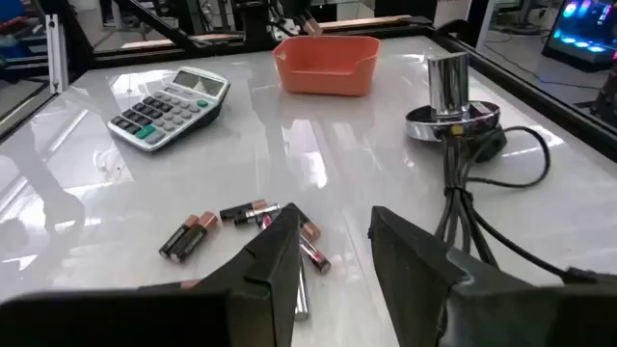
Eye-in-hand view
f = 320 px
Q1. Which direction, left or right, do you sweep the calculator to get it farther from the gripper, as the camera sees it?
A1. Left.

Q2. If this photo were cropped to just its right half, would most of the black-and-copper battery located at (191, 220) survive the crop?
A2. No.

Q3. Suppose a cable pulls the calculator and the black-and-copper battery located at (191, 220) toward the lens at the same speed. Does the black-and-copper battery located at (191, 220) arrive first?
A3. Yes.

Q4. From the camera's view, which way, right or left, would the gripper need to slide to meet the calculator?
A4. Left.

